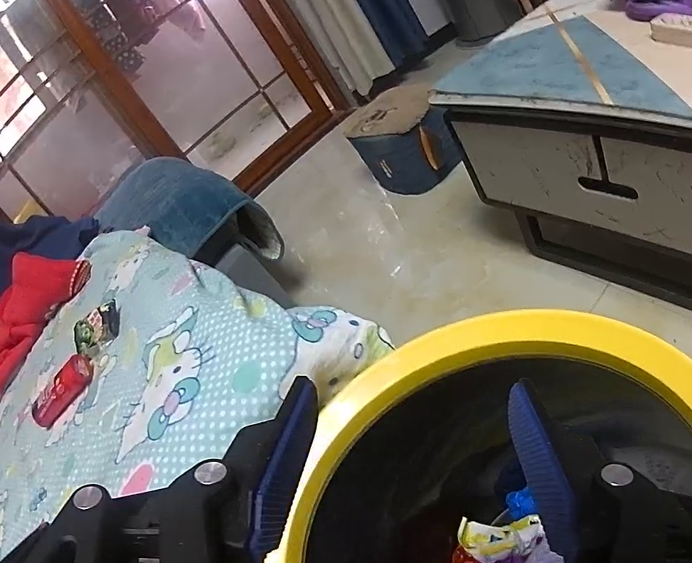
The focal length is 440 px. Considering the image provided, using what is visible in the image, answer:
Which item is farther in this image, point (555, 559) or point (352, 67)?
point (352, 67)

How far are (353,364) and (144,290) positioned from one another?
26.1cm

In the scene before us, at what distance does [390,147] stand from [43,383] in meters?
1.05

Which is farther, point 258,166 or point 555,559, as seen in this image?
point 258,166

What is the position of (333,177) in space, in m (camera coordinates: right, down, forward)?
(-0.057, -0.413, 1.716)

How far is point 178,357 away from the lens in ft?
0.96

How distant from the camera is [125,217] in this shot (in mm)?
1141

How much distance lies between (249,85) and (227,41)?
25.8cm

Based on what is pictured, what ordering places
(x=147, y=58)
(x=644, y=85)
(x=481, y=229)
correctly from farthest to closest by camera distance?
(x=147, y=58) → (x=481, y=229) → (x=644, y=85)

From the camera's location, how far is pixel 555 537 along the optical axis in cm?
6.6

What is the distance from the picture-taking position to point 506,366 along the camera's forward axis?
247 mm

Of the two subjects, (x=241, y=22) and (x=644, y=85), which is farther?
(x=241, y=22)

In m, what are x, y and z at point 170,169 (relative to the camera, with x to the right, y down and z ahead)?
(-0.542, -0.332, 1.225)

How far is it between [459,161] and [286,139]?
3.575 ft

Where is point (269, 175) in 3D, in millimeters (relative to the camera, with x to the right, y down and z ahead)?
(-387, -516, 2091)

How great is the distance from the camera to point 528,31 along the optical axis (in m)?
0.72

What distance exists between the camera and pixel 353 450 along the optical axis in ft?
0.87

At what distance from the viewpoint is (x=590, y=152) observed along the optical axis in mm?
538

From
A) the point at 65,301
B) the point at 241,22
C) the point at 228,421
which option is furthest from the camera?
the point at 241,22

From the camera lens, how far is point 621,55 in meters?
0.51

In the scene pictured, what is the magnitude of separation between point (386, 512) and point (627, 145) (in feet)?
1.72

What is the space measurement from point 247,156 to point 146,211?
1.16m

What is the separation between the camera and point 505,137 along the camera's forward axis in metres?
0.66
